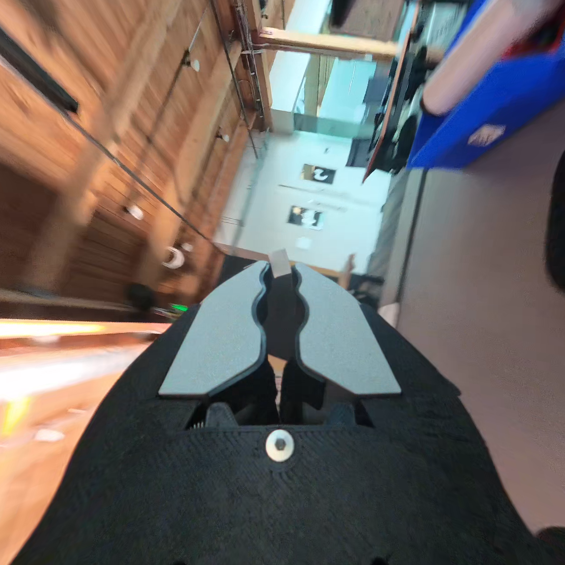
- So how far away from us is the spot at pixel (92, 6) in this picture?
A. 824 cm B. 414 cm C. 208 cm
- C.
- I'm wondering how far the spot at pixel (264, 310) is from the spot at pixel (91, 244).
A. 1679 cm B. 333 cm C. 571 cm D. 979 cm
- B.
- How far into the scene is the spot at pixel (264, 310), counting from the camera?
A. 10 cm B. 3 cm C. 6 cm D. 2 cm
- A.
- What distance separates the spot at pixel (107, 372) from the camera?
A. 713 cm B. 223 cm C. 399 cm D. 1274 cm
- B.
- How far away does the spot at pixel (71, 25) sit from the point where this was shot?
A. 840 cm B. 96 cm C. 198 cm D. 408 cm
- C.
